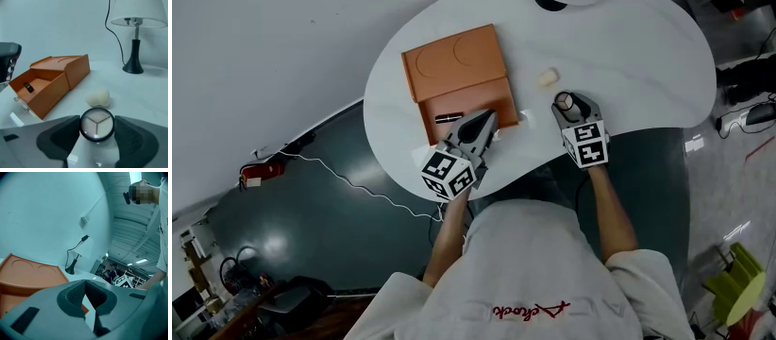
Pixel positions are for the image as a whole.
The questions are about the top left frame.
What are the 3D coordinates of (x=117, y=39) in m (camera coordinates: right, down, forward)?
(0.177, -0.248, 0.345)

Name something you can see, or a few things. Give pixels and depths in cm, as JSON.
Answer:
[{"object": "round black-rimmed compact", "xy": [97, 127], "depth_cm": 9.1}, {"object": "pale makeup sponge", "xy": [98, 97], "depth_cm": 15.3}]

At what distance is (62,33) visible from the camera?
0.461 metres

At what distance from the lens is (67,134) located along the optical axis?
0.245 ft

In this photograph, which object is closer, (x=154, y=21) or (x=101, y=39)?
(x=154, y=21)

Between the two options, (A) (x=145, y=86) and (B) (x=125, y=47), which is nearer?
(A) (x=145, y=86)

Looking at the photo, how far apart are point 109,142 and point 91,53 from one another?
461 millimetres

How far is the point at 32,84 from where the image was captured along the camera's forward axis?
0.308 metres

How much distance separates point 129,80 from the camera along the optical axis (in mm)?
229

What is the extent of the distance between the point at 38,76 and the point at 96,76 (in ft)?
0.864

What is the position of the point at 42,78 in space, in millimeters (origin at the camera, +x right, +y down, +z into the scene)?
(-189, -22, 328)

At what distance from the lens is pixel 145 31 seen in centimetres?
25.4

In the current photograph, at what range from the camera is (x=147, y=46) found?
28.8 centimetres

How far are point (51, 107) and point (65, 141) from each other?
0.427ft

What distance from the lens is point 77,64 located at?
0.245 metres

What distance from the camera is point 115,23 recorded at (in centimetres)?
22.8

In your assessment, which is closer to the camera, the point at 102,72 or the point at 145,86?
the point at 145,86

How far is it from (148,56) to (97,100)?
41.1cm
